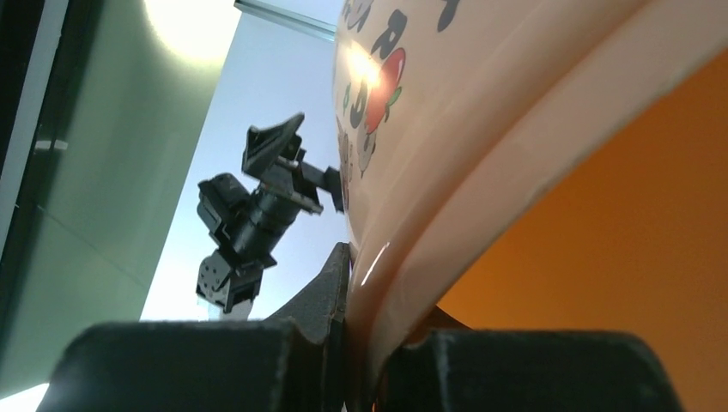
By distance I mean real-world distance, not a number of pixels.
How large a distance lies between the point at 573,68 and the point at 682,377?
0.634 ft

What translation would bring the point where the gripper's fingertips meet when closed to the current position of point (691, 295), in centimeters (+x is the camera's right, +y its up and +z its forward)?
(14.9, -2.4, 1.7)

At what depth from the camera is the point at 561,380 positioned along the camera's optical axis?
31 mm

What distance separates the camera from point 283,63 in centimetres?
92.2

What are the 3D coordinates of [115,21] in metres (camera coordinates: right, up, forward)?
(-0.966, 0.708, 1.404)

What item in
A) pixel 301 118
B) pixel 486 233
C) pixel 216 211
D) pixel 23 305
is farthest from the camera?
pixel 23 305

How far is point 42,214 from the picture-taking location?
1.546 m

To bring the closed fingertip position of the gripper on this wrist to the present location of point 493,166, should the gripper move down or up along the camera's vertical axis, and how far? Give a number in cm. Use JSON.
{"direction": "up", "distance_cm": 2.3}

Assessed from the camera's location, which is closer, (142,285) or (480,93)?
(480,93)

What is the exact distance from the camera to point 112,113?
1420 mm

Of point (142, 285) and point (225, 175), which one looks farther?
point (142, 285)

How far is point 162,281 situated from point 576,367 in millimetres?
1162

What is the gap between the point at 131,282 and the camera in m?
1.422

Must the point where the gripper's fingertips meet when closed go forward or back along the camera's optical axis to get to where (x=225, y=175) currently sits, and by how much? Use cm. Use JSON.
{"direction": "forward", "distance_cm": 36.1}

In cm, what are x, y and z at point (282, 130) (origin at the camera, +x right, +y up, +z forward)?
(-8.9, 8.0, 39.0)

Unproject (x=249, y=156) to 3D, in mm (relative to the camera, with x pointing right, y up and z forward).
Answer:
(-129, 54, 404)

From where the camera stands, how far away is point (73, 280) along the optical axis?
1.512 meters

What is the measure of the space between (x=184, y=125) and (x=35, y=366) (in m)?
1.287

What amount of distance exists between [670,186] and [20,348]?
229.5 centimetres

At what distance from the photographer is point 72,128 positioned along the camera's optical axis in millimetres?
1482

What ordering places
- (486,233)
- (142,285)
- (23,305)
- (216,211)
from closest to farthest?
(486,233), (216,211), (142,285), (23,305)

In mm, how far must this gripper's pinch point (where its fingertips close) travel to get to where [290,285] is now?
762

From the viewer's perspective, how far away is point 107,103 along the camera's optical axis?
4.679ft

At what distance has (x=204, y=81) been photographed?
1.285 meters

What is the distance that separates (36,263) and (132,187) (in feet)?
2.064

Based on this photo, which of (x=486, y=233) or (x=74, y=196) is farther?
(x=74, y=196)

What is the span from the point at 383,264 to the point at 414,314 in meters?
0.012
